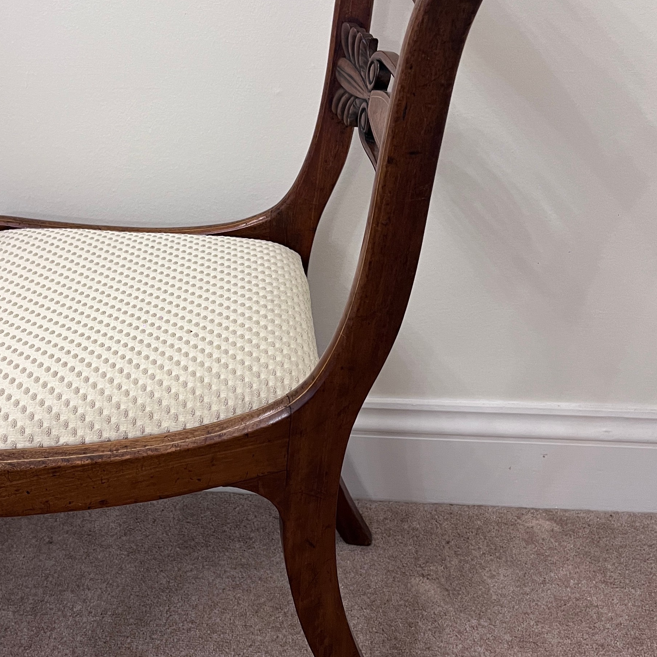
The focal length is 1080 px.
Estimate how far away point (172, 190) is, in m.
1.271
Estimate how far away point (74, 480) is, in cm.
89.5
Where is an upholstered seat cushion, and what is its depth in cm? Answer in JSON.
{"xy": [97, 341], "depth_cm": 95.2}
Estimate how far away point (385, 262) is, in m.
0.831
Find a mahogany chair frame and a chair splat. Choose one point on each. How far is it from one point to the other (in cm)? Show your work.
Mahogany chair frame: at (355, 352), depth ≈ 87.4 cm
Chair splat: at (363, 86), depth ≈ 96.1 cm
Offset across the image ≈ 23.6 cm
Depth offset = 96.1 − 87.4 = 8.7 cm
Total distance = √(offset across the image² + depth offset²) = √(23.6² + 8.7²) = 25.2 cm
